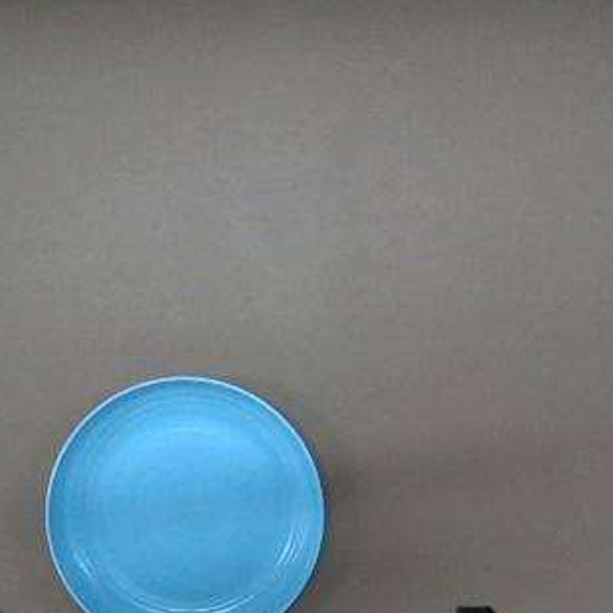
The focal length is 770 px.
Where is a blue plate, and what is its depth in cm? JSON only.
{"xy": [182, 503], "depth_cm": 56.4}
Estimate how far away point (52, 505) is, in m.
0.545
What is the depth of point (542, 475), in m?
0.571
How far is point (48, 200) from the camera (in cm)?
56.5
